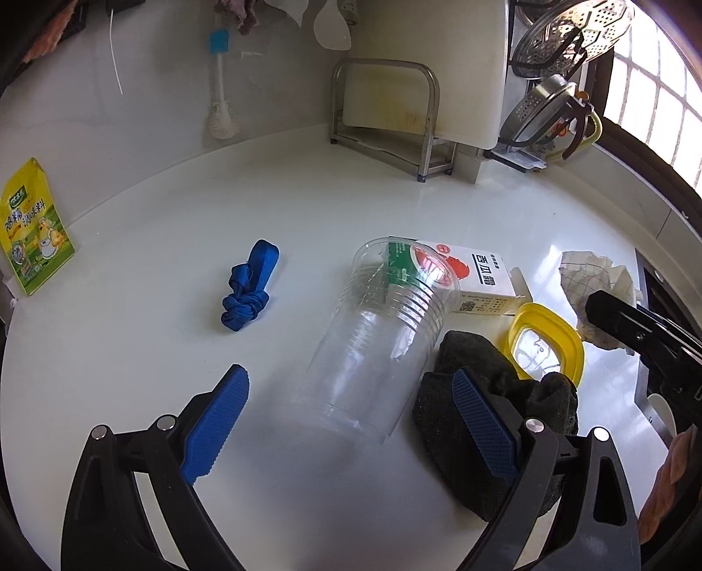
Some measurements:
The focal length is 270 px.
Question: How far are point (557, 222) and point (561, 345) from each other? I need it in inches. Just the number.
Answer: 10.4

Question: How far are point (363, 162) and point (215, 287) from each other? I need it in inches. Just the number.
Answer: 11.9

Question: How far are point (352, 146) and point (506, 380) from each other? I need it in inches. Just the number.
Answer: 17.0

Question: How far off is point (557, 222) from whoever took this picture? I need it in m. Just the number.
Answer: 0.319

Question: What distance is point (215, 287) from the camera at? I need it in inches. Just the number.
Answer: 7.9

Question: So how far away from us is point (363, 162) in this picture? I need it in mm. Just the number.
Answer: 386

